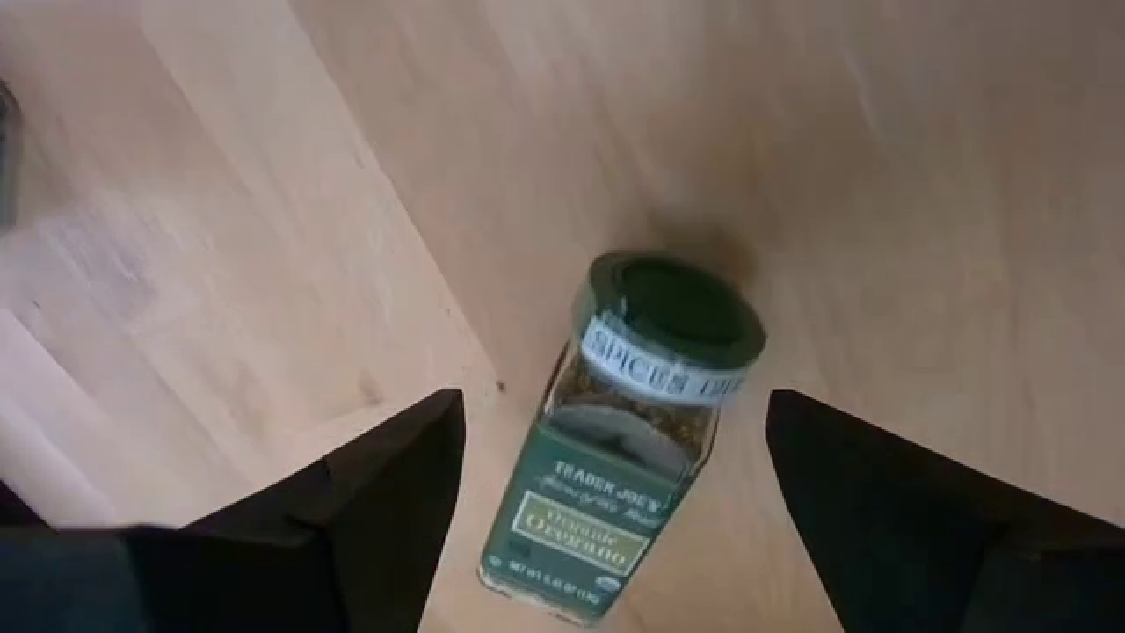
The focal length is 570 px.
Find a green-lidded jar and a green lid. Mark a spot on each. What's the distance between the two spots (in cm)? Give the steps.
Green-lidded jar: at (665, 343), depth ~ 11.6 cm
Green lid: at (681, 313), depth ~ 12.6 cm
Difference across the image ~ 0.8 cm
Depth difference = 12.6 - 11.6 = 1.0 cm
Distance = sqrt(difference across the image**2 + depth difference**2) = sqrt(0.8**2 + 1.0**2) = 1.3 cm
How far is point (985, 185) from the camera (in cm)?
12.7
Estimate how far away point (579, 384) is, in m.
0.127
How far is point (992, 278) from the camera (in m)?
0.136
